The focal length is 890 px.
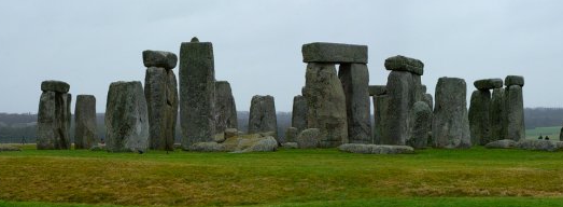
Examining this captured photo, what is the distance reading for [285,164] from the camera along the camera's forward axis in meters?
22.0

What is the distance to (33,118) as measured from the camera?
39061 mm

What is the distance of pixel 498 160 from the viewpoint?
2505cm

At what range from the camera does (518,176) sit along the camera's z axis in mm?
20223

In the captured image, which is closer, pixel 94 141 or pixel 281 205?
pixel 281 205

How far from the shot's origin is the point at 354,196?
18050 millimetres

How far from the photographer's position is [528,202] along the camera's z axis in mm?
16741

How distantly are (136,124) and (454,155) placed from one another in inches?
378

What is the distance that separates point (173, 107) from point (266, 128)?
27.9 ft

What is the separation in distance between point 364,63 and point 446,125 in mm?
4011

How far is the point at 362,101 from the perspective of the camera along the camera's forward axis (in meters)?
33.3

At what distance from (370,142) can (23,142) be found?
54.0ft

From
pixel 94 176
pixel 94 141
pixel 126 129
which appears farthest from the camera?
pixel 94 141

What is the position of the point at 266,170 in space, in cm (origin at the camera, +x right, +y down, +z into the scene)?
(-35, 155, 2050)

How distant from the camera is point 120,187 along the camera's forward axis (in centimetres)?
1931

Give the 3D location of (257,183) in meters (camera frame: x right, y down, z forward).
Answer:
(-0.51, 1.74, 19.29)

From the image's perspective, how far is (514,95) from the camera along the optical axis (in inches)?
1386

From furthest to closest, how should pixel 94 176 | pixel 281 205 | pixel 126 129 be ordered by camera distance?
pixel 126 129 > pixel 94 176 > pixel 281 205

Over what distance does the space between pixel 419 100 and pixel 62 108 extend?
13.1 metres

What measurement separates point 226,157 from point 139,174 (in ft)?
14.4

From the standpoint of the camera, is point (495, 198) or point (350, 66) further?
point (350, 66)

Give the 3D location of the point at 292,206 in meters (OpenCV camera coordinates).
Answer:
(0.20, 1.91, 16.56)

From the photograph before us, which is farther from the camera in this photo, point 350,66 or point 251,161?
point 350,66
